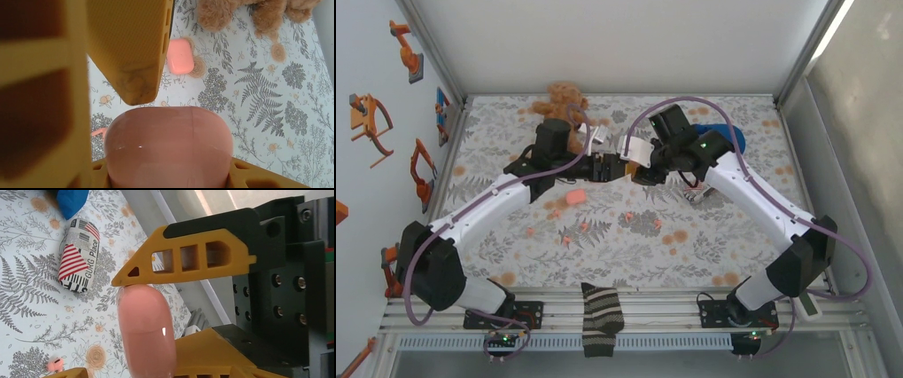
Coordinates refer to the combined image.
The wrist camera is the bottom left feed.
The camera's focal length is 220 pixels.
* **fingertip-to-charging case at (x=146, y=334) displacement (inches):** left 0.2; up 1.0; back 0.1
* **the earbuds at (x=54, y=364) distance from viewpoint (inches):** 11.8
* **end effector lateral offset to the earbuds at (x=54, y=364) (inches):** left 5.6
